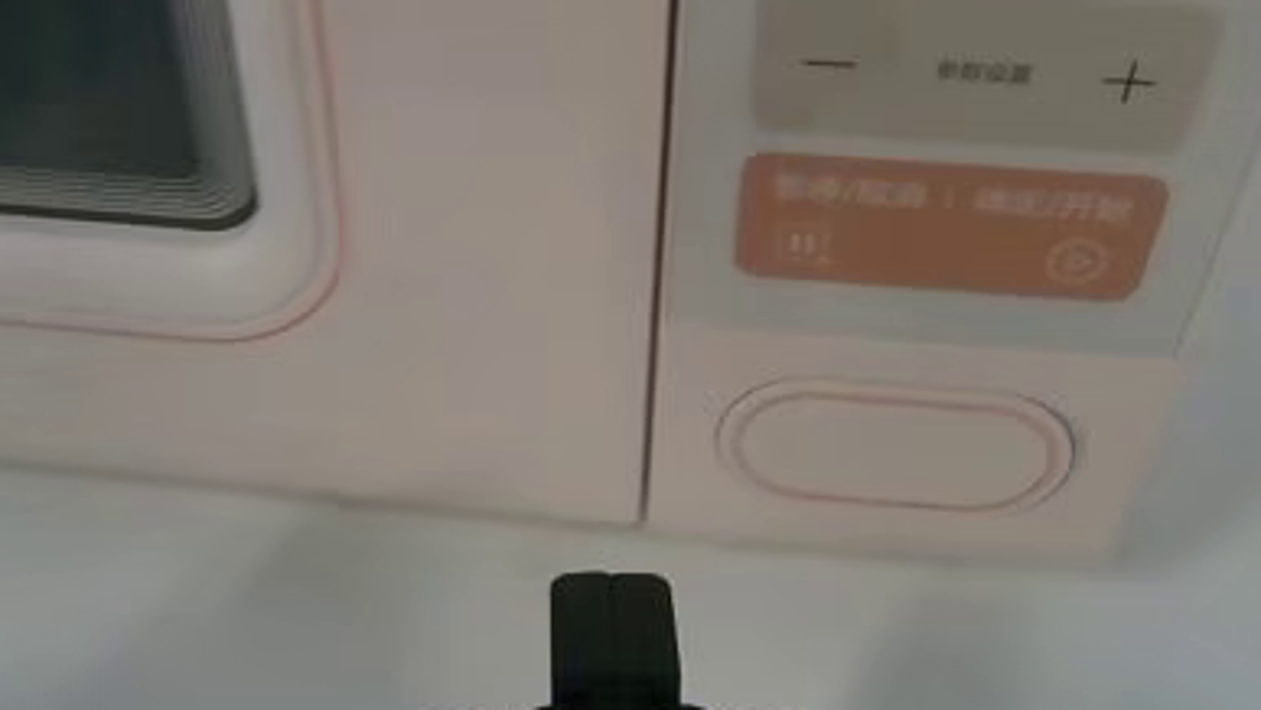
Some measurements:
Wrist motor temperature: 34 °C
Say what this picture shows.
It shows a close-up of the lower front of a pale pink appliance that looks like a microwave, with a black gripper tip in the foreground.
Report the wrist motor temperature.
34 °C
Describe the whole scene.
A pale pink appliance, resembling a microwave, stands on a whitish surface, with a dark window at the left and a control panel at the right. The panel has a greyish-beige strip with minus and plus signs, an orange-brown strip with pale writing and icons, and a pink oval button below. A black gripper tip pokes in from the bottom edge, and the image is somewhat blurry.
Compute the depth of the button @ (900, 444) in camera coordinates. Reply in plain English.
The camera is 21.0 cm from the button @ (900, 444).
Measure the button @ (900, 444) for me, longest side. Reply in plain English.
It's 5.7 cm long.
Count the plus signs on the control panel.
There is one plus sign on the control panel.
